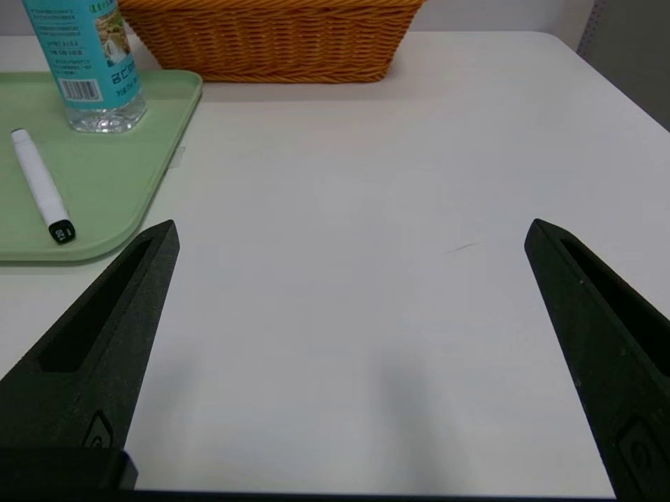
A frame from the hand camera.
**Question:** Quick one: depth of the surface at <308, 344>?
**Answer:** In camera coordinates, the surface at <308, 344> has a depth of 21.9 cm.

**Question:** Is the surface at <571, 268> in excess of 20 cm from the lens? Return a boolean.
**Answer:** False

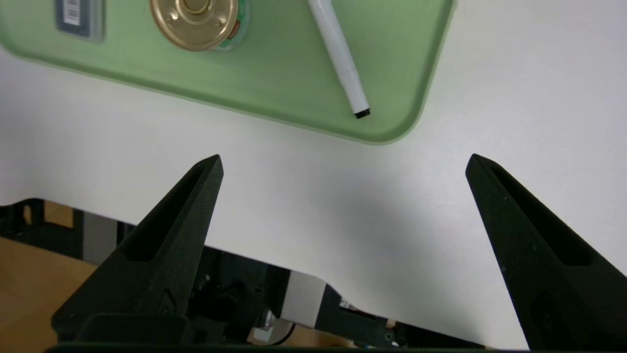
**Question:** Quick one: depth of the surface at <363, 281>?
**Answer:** In camera coordinates, the surface at <363, 281> has a depth of 30.8 cm.

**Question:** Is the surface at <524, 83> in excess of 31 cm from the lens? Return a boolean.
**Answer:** False

